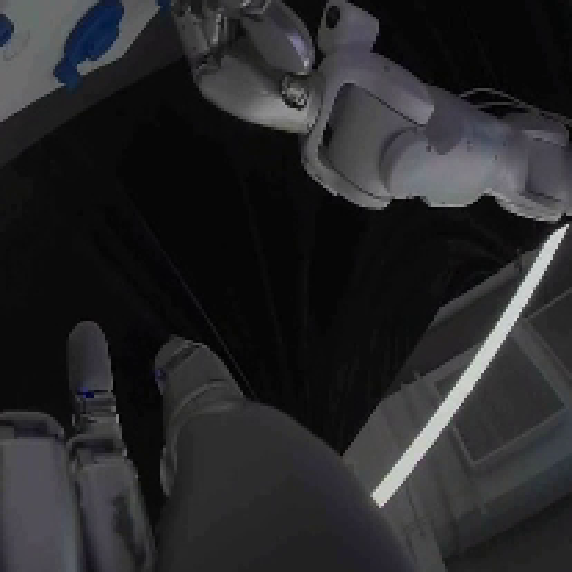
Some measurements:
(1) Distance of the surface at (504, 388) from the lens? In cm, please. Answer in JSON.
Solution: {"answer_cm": 247.4}
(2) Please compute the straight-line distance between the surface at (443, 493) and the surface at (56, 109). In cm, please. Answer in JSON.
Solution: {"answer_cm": 244.9}
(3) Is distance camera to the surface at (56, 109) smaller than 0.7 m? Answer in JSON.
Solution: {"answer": true}
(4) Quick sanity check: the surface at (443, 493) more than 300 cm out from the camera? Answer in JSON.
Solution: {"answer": false}
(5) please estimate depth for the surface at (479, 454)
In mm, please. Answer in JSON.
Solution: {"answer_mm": 2234}
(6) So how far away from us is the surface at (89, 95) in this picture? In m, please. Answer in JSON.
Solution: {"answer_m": 0.469}
